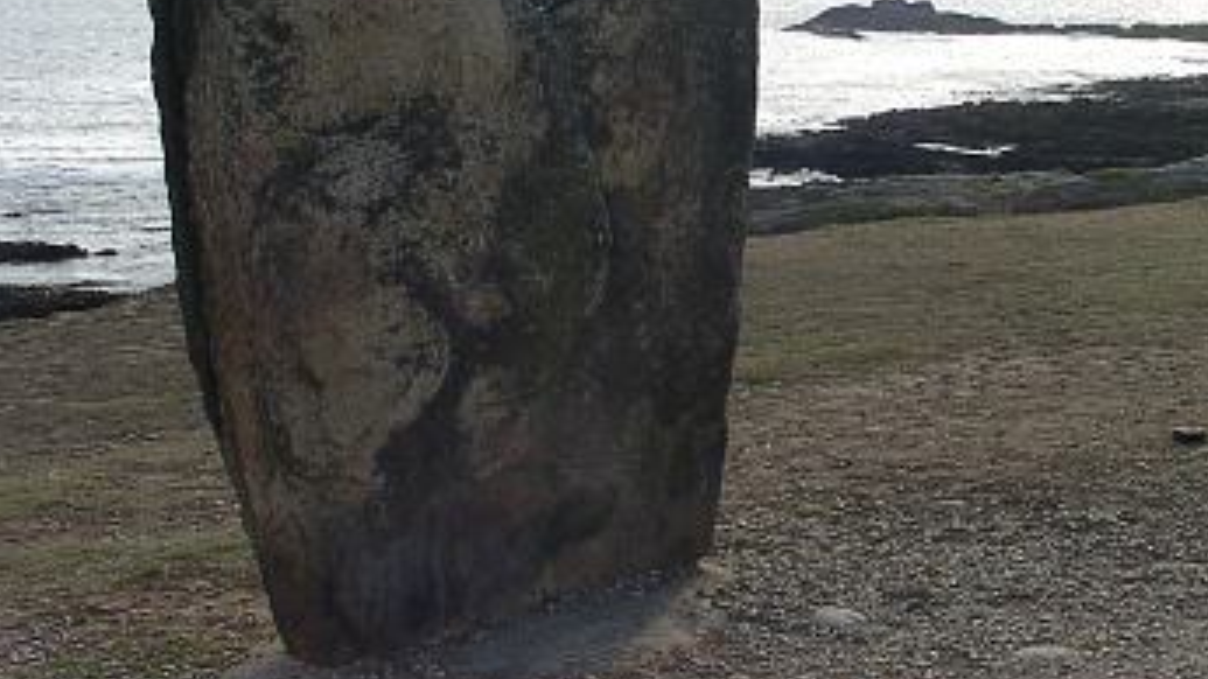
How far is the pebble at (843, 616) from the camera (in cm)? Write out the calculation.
Edges: (814, 614), (866, 621)
Physical size ≈ 31.3 cm
Size in pixels = √((866 − 814)² + (621 − 614)²) = 52 px
Focal length ≈ 1750 px
Distance = focal length × physical size / size in pixels = 1750 × 31.3 / 52 = 1053.4 cm
